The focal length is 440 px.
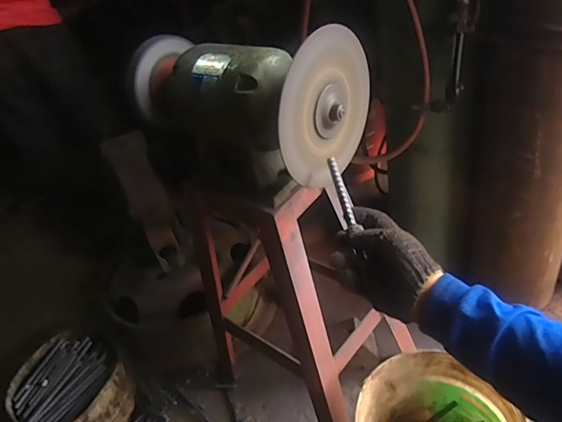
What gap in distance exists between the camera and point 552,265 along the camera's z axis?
1129mm

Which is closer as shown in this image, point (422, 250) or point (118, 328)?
point (422, 250)

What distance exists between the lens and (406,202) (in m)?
1.195

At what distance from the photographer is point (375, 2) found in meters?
0.953

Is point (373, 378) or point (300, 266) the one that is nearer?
point (300, 266)

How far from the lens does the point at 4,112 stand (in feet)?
5.446

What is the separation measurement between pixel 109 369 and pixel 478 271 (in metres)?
0.987

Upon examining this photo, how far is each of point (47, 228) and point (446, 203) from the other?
5.520 feet

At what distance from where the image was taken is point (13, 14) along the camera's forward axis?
1.582 m

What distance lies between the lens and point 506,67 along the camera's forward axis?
85.7 centimetres

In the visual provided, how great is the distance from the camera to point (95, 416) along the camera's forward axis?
3.625 feet

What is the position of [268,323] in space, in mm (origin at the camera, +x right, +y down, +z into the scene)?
(-37, 339, 1334)

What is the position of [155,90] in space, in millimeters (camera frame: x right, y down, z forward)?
(-222, -213, 781)

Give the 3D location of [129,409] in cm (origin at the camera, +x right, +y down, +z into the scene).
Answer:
(-41.5, 54.4, 121.2)

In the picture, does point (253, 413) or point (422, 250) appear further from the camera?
point (253, 413)

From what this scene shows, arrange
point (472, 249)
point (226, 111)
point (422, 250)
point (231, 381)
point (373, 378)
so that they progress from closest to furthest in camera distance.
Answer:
point (422, 250) → point (226, 111) → point (373, 378) → point (472, 249) → point (231, 381)

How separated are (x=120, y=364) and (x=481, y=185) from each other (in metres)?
1.041

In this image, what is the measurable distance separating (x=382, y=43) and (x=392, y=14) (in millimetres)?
89

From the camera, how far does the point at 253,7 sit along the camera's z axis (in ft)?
5.550

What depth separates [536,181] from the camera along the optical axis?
3.170ft

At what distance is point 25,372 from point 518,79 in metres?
1.389

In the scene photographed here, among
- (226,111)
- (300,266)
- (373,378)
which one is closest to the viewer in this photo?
(226,111)

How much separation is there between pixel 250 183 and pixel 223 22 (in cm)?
124.2
